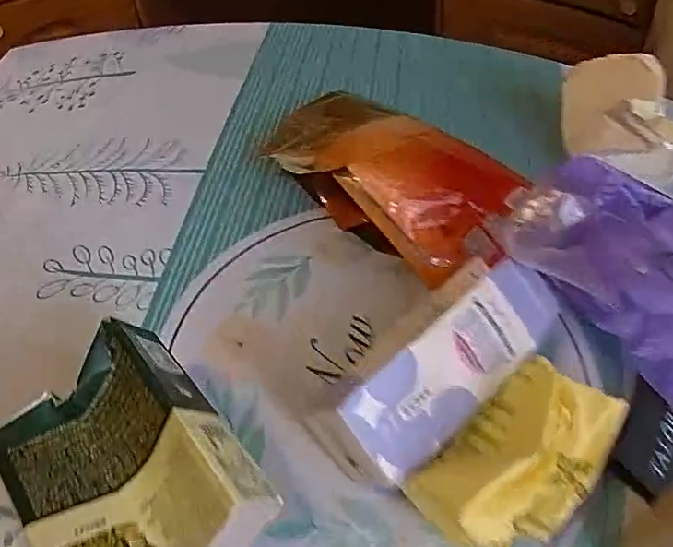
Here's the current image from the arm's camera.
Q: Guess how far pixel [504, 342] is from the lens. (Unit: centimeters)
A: Approximately 20.8 cm.
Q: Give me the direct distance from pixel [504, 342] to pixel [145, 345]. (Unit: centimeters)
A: That's roughly 13.4 cm.
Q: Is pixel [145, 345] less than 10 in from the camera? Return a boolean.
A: True
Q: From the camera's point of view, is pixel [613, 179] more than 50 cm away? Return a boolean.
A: False
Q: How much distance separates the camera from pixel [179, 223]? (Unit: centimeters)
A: Maybe 29.1 cm.
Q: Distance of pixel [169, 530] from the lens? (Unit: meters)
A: About 0.173 m from the camera.
